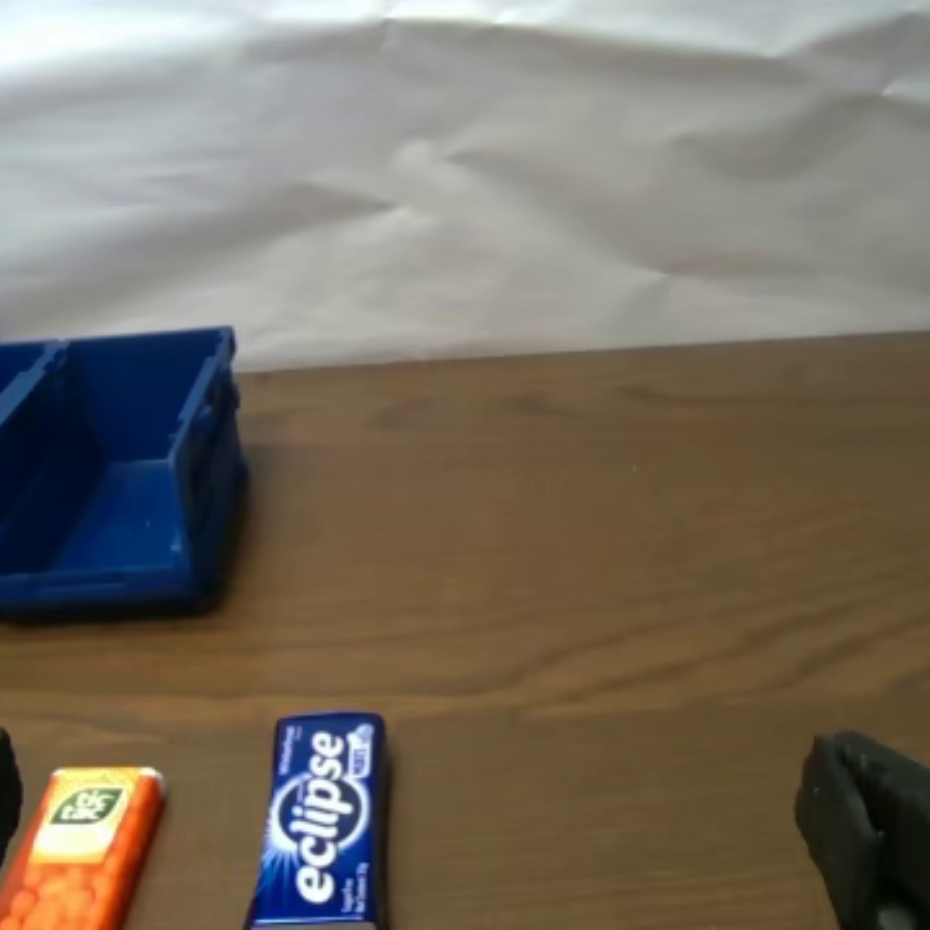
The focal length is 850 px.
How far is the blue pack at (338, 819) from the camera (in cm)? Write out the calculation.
True size ≈ 3.6 cm
Endpoints: (266, 818), (383, 821)
Apparent size = √((383 − 266)² + (821 − 818)²) = 117 px
Depth = focal length × true size ÷ apparent size = 850 × 3.6 ÷ 117 = 26.2 cm
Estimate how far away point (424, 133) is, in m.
0.517
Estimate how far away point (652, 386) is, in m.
0.564
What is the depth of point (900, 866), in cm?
8.2
